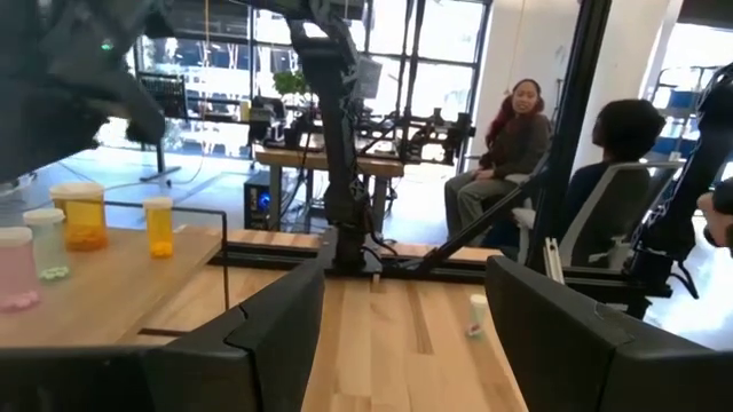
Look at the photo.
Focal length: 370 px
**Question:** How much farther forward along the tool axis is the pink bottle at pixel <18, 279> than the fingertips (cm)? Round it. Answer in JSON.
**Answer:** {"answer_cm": 15}

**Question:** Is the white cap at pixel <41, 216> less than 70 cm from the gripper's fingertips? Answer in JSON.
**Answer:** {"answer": true}

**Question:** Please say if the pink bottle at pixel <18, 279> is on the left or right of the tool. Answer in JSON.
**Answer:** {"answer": "left"}

